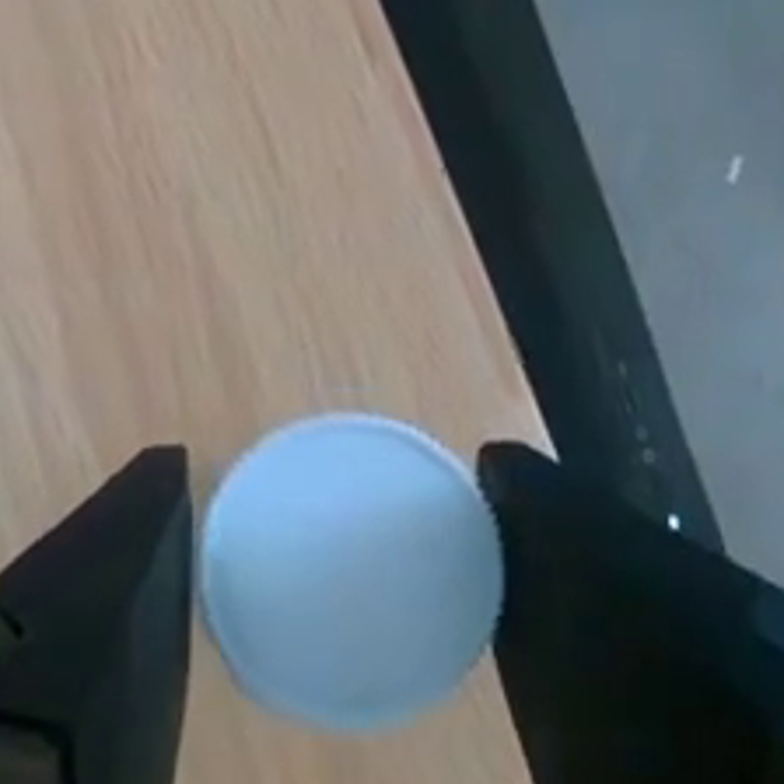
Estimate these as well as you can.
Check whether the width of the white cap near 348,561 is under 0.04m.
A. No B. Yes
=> B. Yes
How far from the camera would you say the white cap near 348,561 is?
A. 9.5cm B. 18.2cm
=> A. 9.5cm
